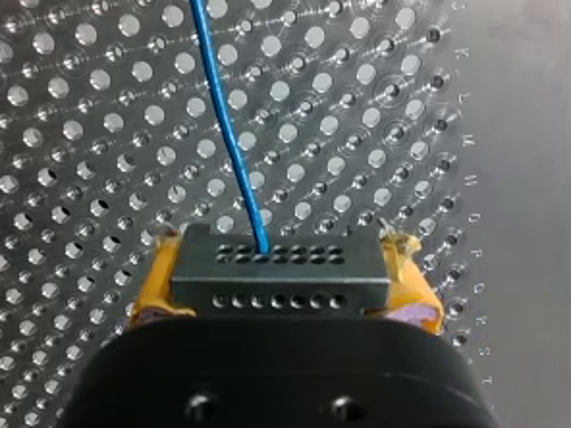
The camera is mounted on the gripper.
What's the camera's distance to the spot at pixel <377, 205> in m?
0.314 meters
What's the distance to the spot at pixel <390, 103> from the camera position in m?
0.295 meters
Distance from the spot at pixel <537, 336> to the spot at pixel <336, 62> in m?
0.198 meters
